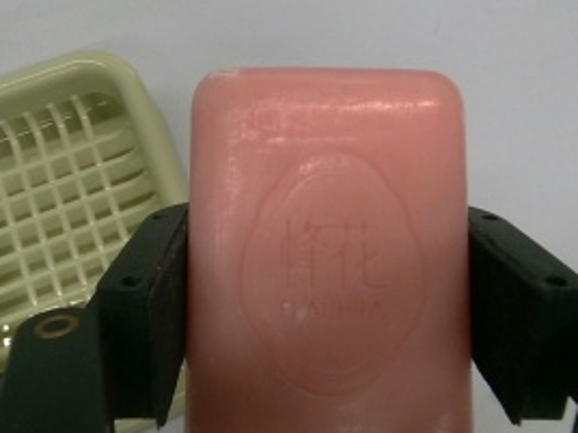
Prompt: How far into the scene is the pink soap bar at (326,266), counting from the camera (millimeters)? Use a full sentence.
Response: The depth of the pink soap bar at (326,266) is 80 millimeters.

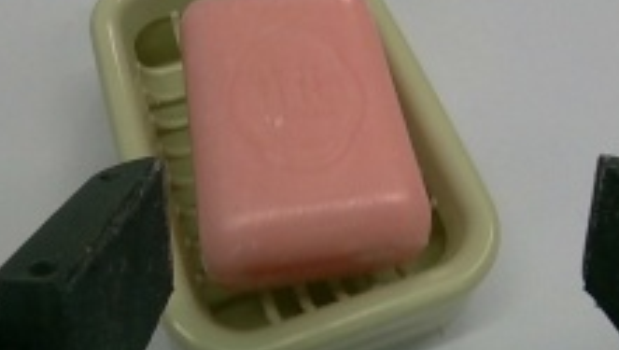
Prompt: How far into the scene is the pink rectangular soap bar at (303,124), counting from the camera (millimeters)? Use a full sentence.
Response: The depth of the pink rectangular soap bar at (303,124) is 139 millimeters.

